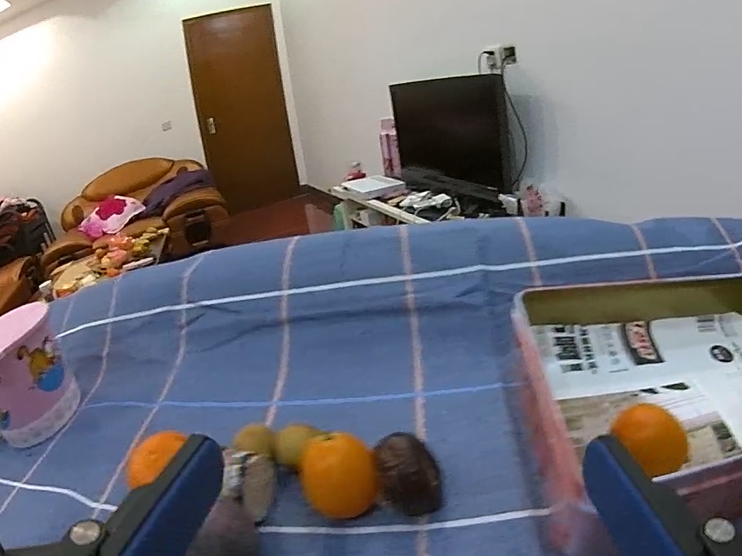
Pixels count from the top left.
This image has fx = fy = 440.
Query: Swiping on a touchscreen showing this image from the dark wrinkled fruit near <407, 468> straight over to the pink mug, would the swipe go left or right?
Result: left
Query: Zoomed in at the top of this image and scrolling down, which of the dark wrinkled fruit near <407, 468> or the pink mug comes into view first?
Result: the pink mug
Query: Suppose the dark wrinkled fruit near <407, 468> and the pink mug swapped positions. From the camera's view, which side of the pink mug would the dark wrinkled fruit near <407, 468> sit on, right or left?
Result: left
